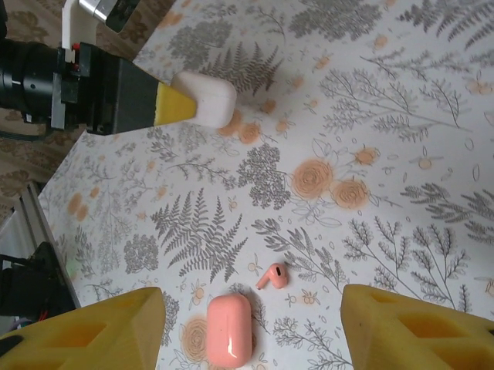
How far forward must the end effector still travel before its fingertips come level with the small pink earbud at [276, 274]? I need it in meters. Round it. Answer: The approach-axis offset between the TCP and the small pink earbud at [276, 274] is 0.14 meters.
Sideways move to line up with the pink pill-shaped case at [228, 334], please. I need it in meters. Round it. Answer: The left/right displacement of the pink pill-shaped case at [228, 334] relative to the tool tip is 0.02 meters to the left.
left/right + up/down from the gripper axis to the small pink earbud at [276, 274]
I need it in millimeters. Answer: In the gripper's own frame, pointing the fingers straight at the small pink earbud at [276, 274] calls for a shift of 24 millimeters to the right and 111 millimeters down.
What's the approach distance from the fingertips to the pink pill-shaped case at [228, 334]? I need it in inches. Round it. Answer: Looking down the gripper's axis, the fingertips are behind the pink pill-shaped case at [228, 334] by 4 inches.
